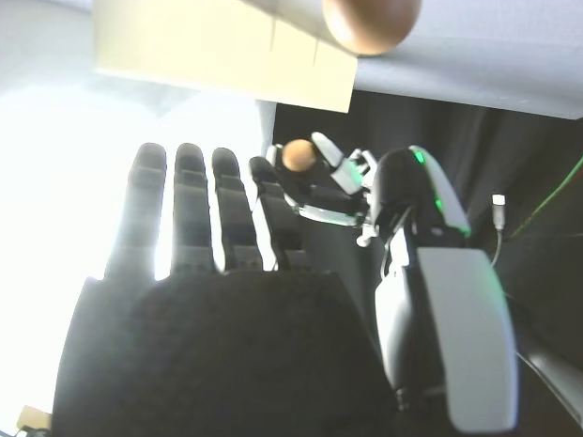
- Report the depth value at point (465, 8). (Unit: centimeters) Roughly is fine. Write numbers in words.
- eighteen centimetres
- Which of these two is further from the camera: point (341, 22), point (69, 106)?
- point (69, 106)
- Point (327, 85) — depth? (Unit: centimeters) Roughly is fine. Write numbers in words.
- thirty-four centimetres
